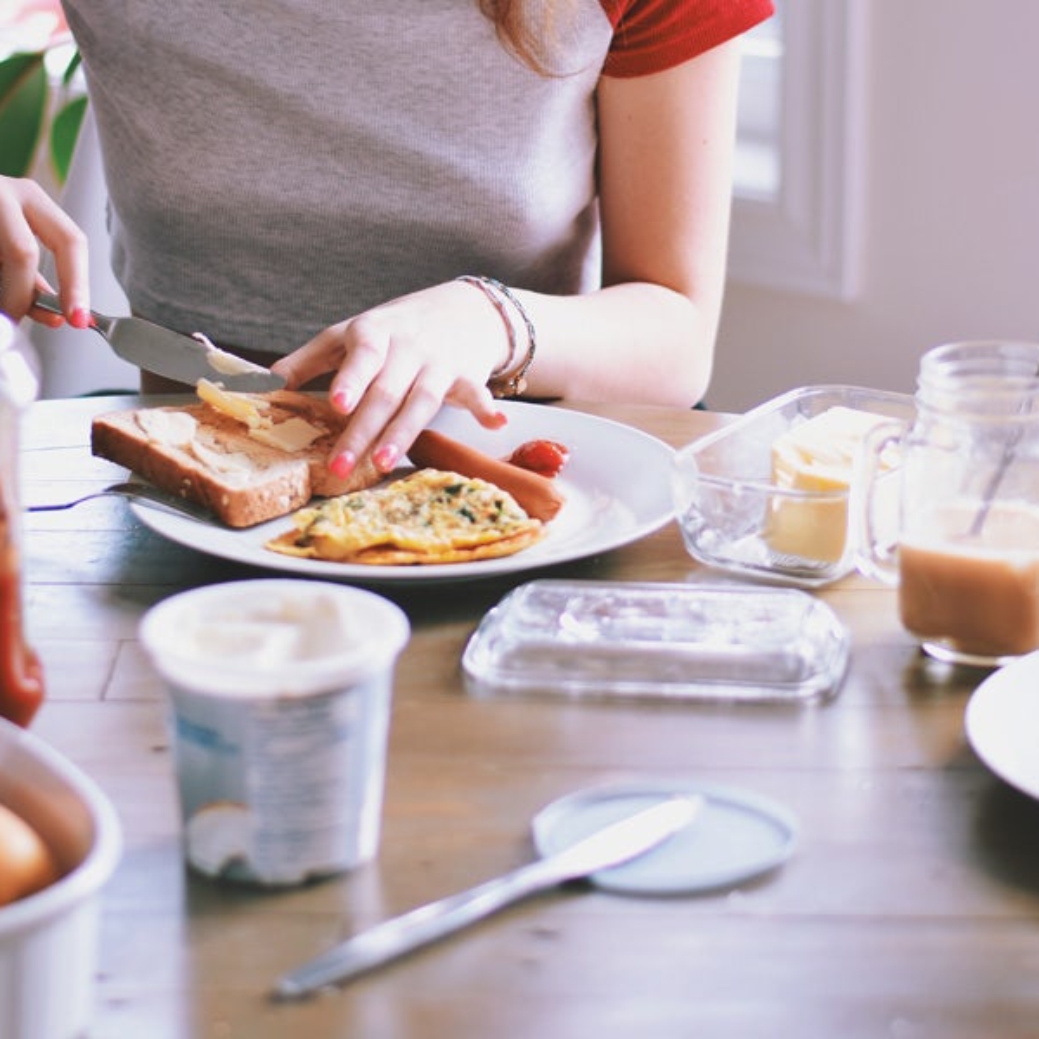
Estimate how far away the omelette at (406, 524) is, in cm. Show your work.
Endpoints: (276, 536), (543, 535)
Real span ≈ 18.0 cm
Apparent span = sqrt((543 - 276)^2 + (536 - 535)^2) = 267 px
Focal length ≈ 1910 px
Distance = focal length * real span / apparent span = 1910 * 18.0 / 267 = 128.8 cm
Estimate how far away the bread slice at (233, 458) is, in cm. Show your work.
Endpoints: (90, 432), (377, 479)
Real span ≈ 21.4 cm
Apparent span = sqrt((377 - 90)^2 + (479 - 432)^2) = 291 px
Distance = focal length * real span / apparent span = 1910 * 21.4 / 291 = 140.5 cm
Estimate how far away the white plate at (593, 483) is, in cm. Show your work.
Endpoints: (132, 514), (679, 480)
Real span ≈ 40.2 cm
Apparent span = sqrt((679 - 132)^2 + (514 - 480)^2) = 548 px
Distance = focal length * real span / apparent span = 1910 * 40.2 / 548 = 140.1 cm
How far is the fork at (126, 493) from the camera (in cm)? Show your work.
Endpoints: (27, 507), (201, 509)
Real span ≈ 12.6 cm
Apparent span = sqrt((201 - 27)^2 + (509 - 507)^2) = 174 px
Distance = focal length * real span / apparent span = 1910 * 12.6 / 174 = 138.3 cm
